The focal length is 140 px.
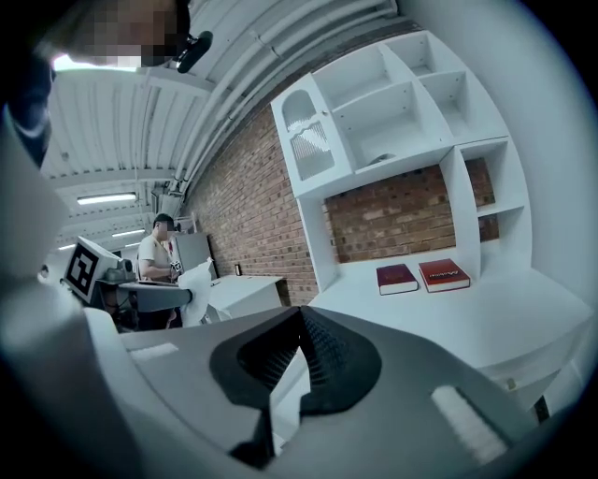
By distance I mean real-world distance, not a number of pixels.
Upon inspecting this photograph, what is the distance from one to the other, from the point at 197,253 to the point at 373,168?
99.70 inches

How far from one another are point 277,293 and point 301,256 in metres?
0.40

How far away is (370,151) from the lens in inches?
25.78

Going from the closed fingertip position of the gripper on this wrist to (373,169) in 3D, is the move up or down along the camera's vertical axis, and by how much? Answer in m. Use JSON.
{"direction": "up", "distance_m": 0.319}

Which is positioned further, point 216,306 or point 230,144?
point 230,144

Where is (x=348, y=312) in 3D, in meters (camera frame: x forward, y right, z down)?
(0.482, 0.184, 0.284)

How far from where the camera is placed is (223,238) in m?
1.89

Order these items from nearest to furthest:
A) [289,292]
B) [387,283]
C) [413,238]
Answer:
[387,283] → [413,238] → [289,292]

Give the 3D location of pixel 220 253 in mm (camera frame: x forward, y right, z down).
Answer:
(2027, -1237, 253)

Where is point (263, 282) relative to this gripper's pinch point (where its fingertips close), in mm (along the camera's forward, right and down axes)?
(1113, -321, 354)

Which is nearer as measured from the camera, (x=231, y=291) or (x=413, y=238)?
(x=413, y=238)

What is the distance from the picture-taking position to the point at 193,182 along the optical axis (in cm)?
240.9

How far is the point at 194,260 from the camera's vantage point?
194.5cm

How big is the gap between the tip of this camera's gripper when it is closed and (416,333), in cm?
41.2

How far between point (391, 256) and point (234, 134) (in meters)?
2.07

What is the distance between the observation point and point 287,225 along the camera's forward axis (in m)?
1.16

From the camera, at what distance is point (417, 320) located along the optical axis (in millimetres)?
312

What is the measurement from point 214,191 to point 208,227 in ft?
2.22

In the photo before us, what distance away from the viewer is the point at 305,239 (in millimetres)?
1085

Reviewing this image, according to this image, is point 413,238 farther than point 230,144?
No

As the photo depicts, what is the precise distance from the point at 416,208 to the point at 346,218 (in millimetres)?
414

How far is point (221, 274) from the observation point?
7.065ft

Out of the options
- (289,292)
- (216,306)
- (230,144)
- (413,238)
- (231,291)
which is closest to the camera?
(413,238)

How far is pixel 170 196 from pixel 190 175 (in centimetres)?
114.6

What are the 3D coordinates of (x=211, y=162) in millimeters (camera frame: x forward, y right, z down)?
(1870, -1404, -1180)

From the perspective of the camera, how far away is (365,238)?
82.2 centimetres

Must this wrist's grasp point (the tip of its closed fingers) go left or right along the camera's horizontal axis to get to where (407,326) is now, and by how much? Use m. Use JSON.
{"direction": "right", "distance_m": 0.318}
